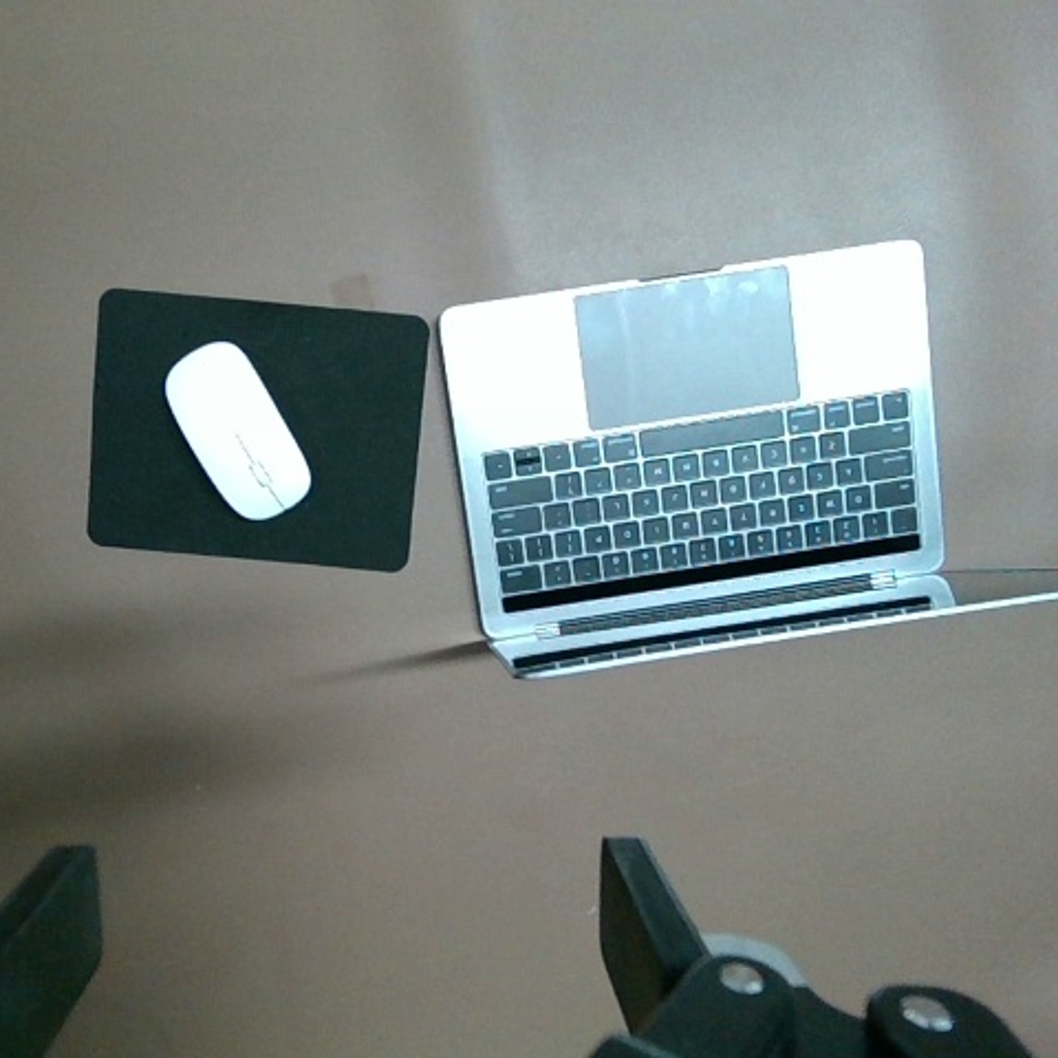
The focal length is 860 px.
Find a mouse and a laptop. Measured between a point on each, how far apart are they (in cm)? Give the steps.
Mouse: at (232, 424), depth ≈ 51.6 cm
Laptop: at (697, 452), depth ≈ 53.7 cm
Offset in the image plane ≈ 28.9 cm
Depth offset = 53.7 − 51.6 = 2.1 cm
Total distance = √(offset in the image plane² + depth offset²) = √(28.9² + 2.1²) = 29.0 cm
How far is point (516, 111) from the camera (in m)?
0.518
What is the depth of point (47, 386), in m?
0.534
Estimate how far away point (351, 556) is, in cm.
54.9
